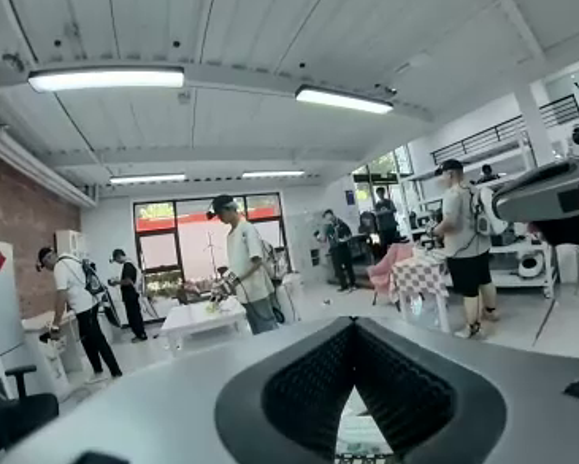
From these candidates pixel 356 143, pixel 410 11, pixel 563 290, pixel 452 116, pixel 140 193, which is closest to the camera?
pixel 410 11

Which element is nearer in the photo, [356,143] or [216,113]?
[216,113]

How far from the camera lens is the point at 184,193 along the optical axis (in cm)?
524.5

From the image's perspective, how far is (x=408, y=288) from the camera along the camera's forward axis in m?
2.165

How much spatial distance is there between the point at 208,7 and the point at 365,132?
3.115 meters

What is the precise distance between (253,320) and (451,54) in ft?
10.768

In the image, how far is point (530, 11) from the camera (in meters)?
0.885

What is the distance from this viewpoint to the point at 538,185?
5.10 inches

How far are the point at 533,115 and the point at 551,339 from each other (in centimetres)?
256.0

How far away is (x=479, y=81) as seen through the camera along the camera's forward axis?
215.0cm

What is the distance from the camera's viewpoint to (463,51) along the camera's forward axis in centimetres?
165.4

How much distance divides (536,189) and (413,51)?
102.72 inches

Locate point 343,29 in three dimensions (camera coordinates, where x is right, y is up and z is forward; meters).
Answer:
(0.359, 1.690, 1.555)

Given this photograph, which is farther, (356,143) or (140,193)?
(140,193)

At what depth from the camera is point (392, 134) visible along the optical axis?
382.5 cm

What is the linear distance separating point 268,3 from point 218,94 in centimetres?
122.6

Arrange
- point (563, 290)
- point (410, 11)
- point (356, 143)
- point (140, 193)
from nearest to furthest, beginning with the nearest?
point (410, 11)
point (563, 290)
point (356, 143)
point (140, 193)

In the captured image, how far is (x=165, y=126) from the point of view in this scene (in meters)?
2.854

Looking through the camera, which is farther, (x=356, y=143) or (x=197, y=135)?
(x=356, y=143)

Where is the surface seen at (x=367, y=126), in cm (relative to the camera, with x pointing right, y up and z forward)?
(119.7, 170.4, 345.7)

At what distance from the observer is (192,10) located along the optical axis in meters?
1.295

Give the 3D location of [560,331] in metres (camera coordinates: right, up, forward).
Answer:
(2.058, -0.915, 1.093)

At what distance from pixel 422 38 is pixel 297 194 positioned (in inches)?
154.51
